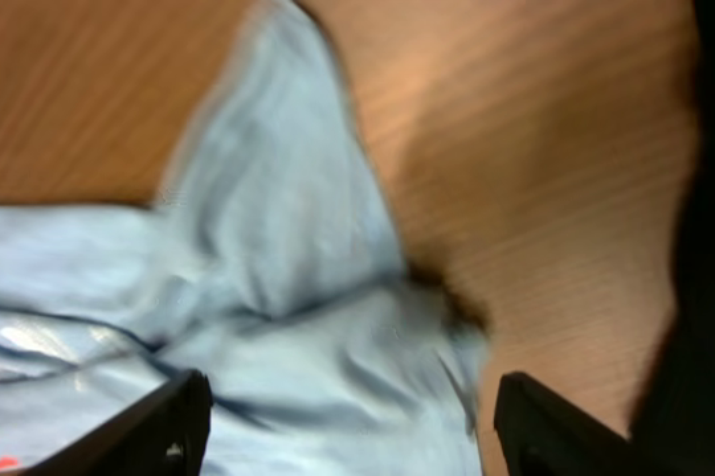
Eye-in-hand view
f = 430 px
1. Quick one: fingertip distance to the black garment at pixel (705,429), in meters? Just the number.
0.174
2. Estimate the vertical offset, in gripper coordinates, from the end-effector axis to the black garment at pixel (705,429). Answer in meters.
down 0.075
